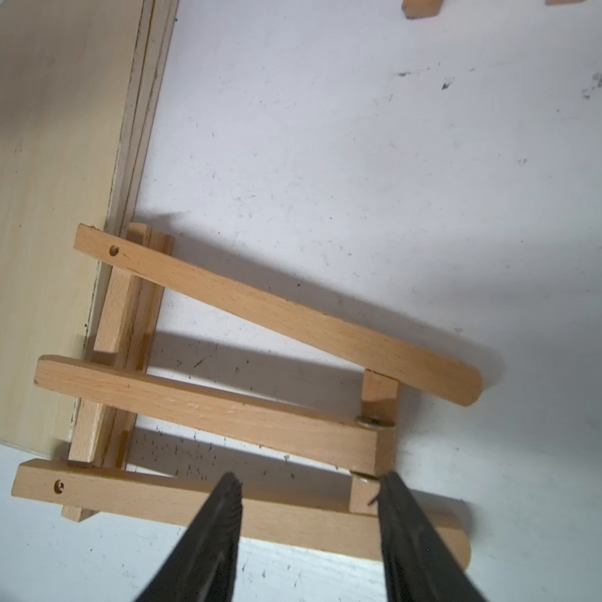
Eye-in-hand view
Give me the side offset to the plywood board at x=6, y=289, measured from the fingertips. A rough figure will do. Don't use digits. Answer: left by two hundred seventy-eight millimetres
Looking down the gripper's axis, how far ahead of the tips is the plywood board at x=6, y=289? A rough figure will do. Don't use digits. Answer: two hundred twelve millimetres
